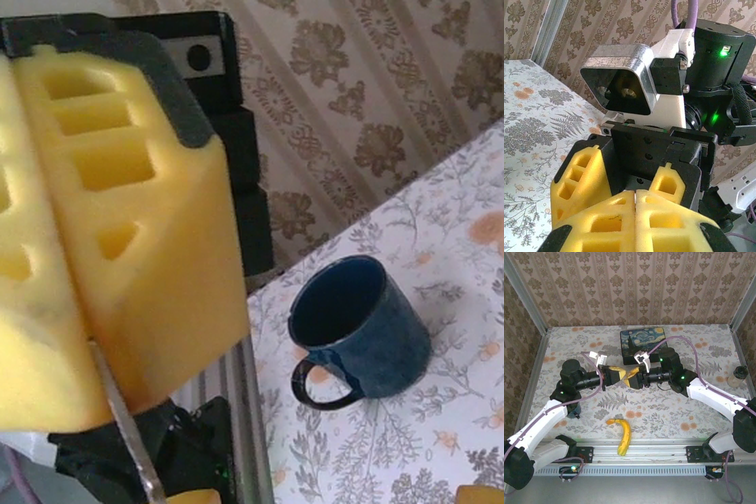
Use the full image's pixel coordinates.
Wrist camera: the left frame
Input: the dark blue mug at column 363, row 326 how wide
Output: Approximately 98 millimeters
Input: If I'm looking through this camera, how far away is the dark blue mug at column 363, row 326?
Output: Approximately 368 millimeters
